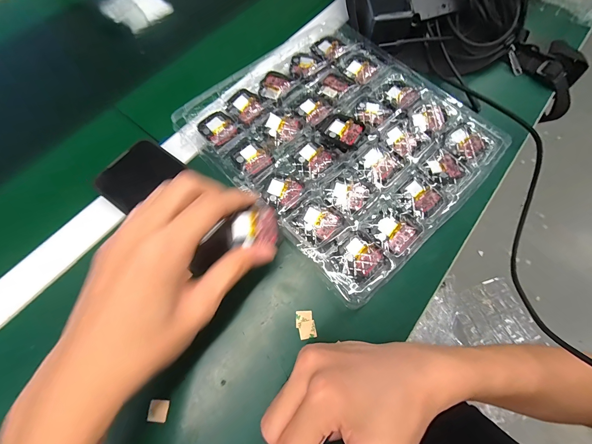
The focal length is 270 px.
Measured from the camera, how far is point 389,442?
0.536 ft

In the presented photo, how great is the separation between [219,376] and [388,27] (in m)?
0.451

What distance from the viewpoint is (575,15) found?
0.413m

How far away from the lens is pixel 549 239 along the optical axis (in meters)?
1.015

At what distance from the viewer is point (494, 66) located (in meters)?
0.391

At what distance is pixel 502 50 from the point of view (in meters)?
0.369

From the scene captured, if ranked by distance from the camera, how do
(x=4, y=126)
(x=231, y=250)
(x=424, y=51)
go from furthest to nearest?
(x=4, y=126), (x=424, y=51), (x=231, y=250)

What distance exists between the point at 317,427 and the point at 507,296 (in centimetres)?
108.3

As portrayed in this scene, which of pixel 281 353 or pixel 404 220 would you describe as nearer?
pixel 281 353

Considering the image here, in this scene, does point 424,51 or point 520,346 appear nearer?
point 520,346

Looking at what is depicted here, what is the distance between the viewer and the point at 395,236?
0.273 m

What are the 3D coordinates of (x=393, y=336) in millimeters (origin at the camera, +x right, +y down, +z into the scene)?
(92, 108, 252)

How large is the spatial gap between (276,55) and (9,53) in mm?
875

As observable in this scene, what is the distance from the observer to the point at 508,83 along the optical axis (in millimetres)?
385

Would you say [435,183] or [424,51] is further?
[424,51]

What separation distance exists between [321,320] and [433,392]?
0.333ft

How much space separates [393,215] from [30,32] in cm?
110.2

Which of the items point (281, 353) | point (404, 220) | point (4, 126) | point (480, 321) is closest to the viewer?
point (281, 353)

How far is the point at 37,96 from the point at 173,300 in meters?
1.037

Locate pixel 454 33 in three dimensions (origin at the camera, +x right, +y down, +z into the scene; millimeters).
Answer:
(204, -242, 344)

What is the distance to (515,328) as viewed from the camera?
2.955 ft

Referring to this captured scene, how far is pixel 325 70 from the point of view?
0.342 meters

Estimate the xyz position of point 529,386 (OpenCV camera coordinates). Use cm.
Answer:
(19.5, 13.8, 22.4)
